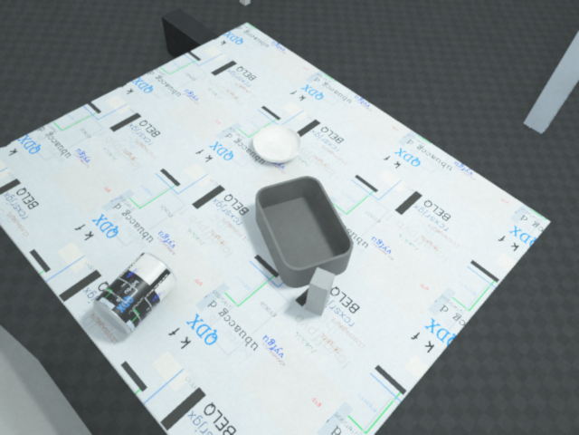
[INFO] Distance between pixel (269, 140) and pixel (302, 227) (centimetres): 23.0 cm
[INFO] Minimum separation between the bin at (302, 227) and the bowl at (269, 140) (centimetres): 7.9 cm
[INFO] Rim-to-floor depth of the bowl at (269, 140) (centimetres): 2.2 cm
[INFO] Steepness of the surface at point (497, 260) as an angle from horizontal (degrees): 0 degrees
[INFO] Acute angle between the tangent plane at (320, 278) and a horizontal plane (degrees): 0 degrees
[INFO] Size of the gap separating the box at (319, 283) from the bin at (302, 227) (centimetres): 1.8 cm
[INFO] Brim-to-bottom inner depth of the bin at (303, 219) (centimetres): 5.7 cm
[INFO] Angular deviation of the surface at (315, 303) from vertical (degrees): 0 degrees
